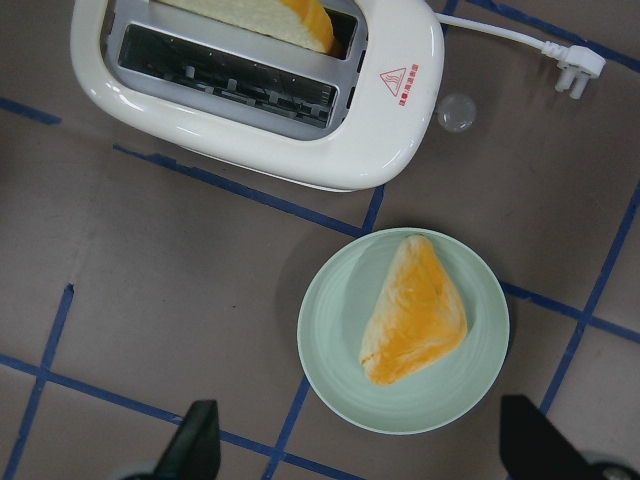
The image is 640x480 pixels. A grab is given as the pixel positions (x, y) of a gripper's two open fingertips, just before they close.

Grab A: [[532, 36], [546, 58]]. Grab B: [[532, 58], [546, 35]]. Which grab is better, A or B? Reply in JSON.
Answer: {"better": "B", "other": "too_narrow"}

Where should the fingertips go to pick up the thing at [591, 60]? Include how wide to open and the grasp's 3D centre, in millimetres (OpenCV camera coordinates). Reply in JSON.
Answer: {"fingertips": [[540, 86], [573, 33]], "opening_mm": 56, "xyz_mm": [212, -162, 423]}

